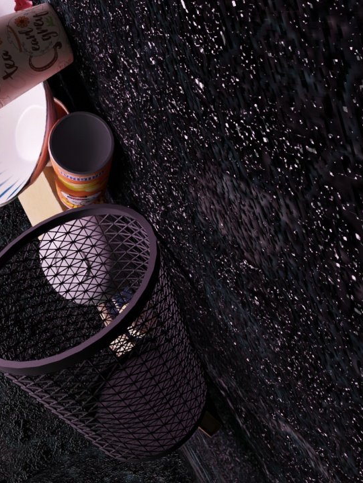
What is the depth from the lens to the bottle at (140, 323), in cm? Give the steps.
Edge pixels: (120, 312), (154, 312)
True size parallel to the image plane ≈ 5.3 cm
Apparent size = 154 - 120 = 34 px
Focal length ≈ 620 px
Depth = focal length · true size / apparent size = 620 · 5.3 / 34 = 96.6 cm
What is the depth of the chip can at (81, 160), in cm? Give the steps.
Edge pixels: (81, 111), (81, 206)
True size parallel to the image plane ≈ 10.5 cm
Apparent size = 206 - 111 = 95 px
Depth = focal length · true size / apparent size = 620 · 10.5 / 95 = 68.5 cm
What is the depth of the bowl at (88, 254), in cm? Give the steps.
Edge pixels: (85, 216), (85, 305)
True size parallel to the image plane ≈ 11.7 cm
Apparent size = 305 - 216 = 89 px
Depth = focal length · true size / apparent size = 620 · 11.7 / 89 = 81.5 cm
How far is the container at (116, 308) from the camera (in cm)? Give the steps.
Edge pixels: (113, 295), (135, 344)
True size parallel to the image plane ≈ 10.5 cm
Apparent size = √((135 - 113)² + (344 - 295)²) = 54 px
Depth = focal length · true size / apparent size = 620 · 10.5 / 54 = 120.6 cm
